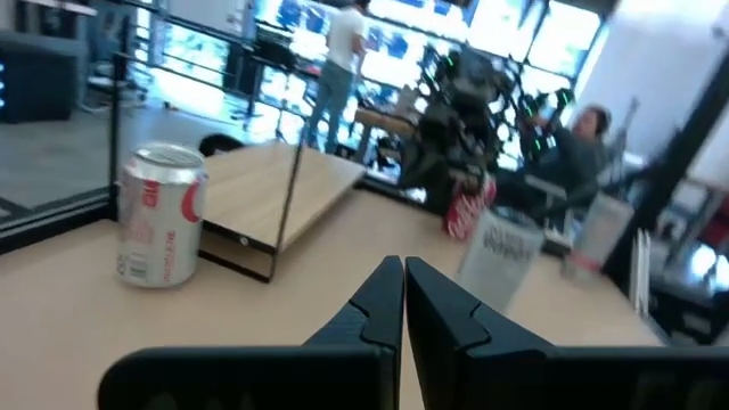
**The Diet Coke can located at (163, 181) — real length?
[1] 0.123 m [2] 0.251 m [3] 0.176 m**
1

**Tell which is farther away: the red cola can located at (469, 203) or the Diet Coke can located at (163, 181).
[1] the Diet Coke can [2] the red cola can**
2

